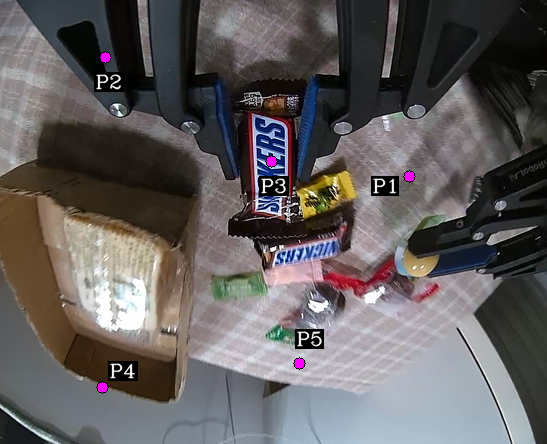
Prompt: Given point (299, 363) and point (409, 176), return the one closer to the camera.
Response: point (409, 176)

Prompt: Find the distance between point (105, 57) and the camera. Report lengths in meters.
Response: 0.043

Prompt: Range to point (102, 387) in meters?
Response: 0.374

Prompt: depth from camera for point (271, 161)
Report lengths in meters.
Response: 0.110

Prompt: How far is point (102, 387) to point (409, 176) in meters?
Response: 0.705

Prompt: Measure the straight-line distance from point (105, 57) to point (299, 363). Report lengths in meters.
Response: 0.344

